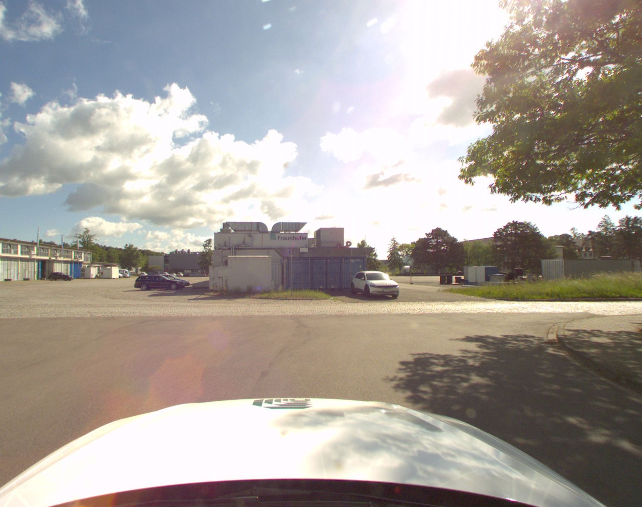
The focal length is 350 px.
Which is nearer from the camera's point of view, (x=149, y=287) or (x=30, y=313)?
(x=30, y=313)

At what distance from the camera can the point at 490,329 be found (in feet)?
33.3

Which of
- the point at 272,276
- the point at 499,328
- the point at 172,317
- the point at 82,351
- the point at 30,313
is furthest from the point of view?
the point at 272,276

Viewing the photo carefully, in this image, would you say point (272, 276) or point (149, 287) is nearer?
point (272, 276)

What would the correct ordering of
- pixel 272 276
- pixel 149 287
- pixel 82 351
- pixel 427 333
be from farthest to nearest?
1. pixel 149 287
2. pixel 272 276
3. pixel 427 333
4. pixel 82 351

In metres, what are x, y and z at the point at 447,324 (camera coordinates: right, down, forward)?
(3.55, 2.07, 10.81)

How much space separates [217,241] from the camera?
31.2 m

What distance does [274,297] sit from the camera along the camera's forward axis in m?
21.4

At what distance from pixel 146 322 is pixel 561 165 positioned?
465 inches

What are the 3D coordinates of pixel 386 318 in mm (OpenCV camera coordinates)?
(2113, 2169, 12265)

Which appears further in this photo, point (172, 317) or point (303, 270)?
point (303, 270)

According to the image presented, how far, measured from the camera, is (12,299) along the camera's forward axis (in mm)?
19660

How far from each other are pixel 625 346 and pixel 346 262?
65.5 feet

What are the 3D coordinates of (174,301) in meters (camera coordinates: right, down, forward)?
(-8.97, 2.87, 20.46)

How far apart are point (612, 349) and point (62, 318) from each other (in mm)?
14601

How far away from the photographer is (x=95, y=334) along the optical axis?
814 cm

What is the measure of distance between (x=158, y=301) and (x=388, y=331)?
49.2 ft

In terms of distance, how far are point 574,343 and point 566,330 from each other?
7.36 ft

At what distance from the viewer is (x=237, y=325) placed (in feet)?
32.7

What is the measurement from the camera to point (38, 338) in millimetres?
7506

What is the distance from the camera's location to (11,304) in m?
16.4

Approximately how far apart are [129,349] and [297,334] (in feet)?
12.0

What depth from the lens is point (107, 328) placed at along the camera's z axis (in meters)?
8.98
